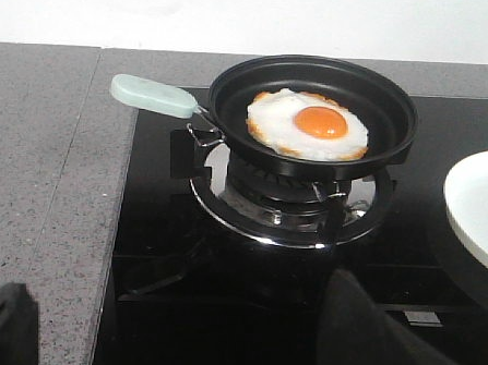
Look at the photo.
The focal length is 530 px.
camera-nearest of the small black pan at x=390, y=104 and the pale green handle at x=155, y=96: pale green handle
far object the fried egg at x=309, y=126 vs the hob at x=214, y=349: fried egg
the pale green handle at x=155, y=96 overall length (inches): 2.7
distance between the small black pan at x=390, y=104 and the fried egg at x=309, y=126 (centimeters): 7.7
